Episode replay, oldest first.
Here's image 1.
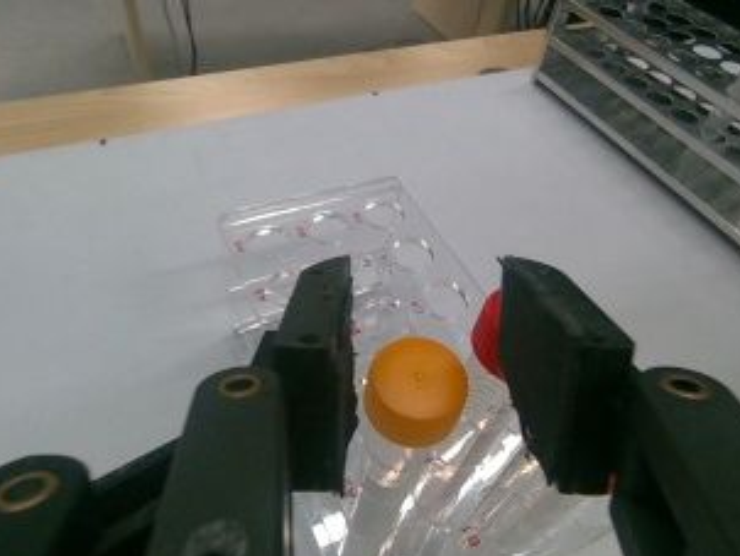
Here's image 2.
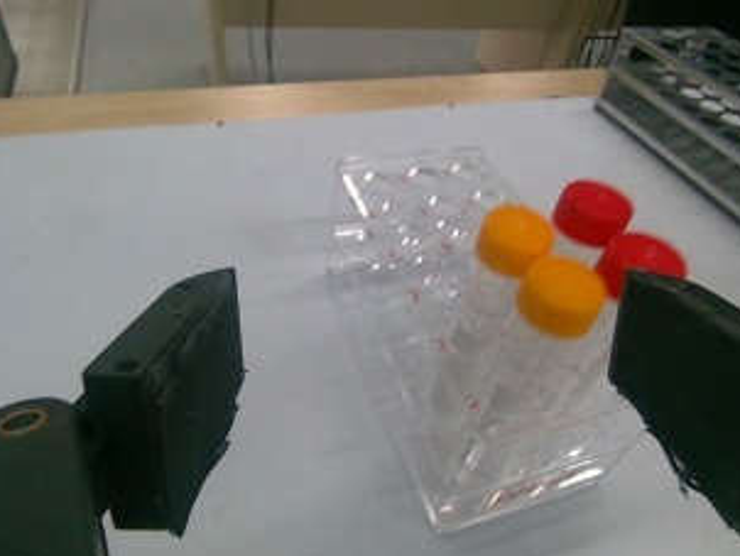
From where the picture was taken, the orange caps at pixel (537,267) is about 14.3 centimeters away.
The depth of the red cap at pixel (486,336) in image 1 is 10.0 centimeters.
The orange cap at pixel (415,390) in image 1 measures 1.9 centimeters across.
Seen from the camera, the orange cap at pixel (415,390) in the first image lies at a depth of 10.6 centimeters.
